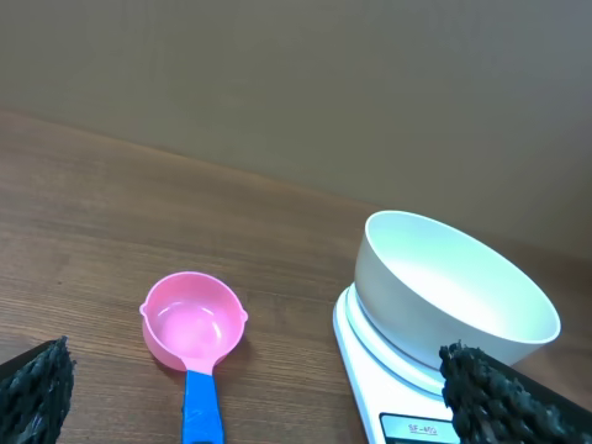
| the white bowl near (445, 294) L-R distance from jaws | 18 centimeters to the right |
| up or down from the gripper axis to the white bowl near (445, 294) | Down |
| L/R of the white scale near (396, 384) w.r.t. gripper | Right |
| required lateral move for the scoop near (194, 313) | Left |
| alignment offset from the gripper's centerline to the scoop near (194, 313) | 6 centimeters to the left, 14 centimeters down |
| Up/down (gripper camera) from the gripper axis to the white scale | Down |
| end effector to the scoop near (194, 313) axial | 19 centimeters |
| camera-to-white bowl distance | 40 centimeters |
